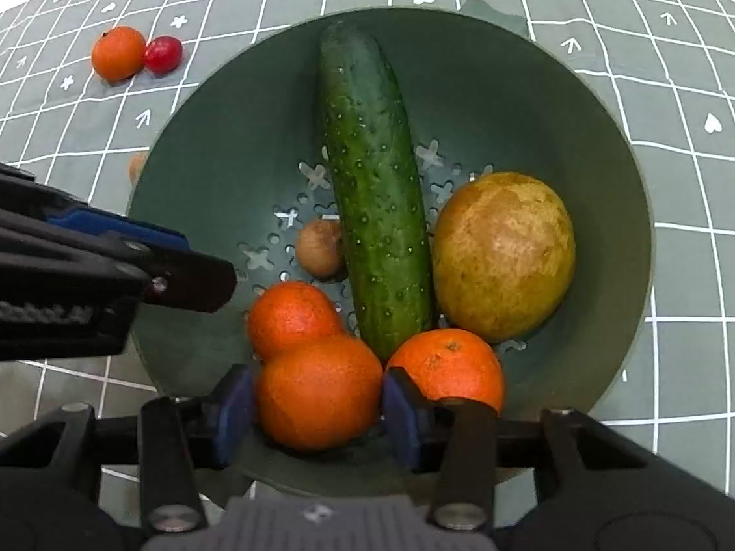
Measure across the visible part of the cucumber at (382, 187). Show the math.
Real size ≈ 3.5 cm
Endpoints: (336, 196), (419, 180)
Apparent size = sqrt((419 - 336)^2 + (196 - 180)^2) = 85 px
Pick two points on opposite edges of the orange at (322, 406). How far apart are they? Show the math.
Real size ≈ 3.4 cm
Endpoints: (307, 342), (333, 447)
Apparent size = sqrt((333 - 307)^2 + (447 - 342)^2) = 108 px
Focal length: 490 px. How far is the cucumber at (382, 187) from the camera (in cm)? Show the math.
Depth = focal length * real size / apparent size = 490 * 3.5 / 85 = 20.2 cm
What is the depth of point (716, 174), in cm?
21.3
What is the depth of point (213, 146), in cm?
21.4
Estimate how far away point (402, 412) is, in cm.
11.0
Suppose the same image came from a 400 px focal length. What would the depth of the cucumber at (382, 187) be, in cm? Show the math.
Depth = focal length * real size / apparent size = 400 * 3.5 / 85 = 16.5 cm
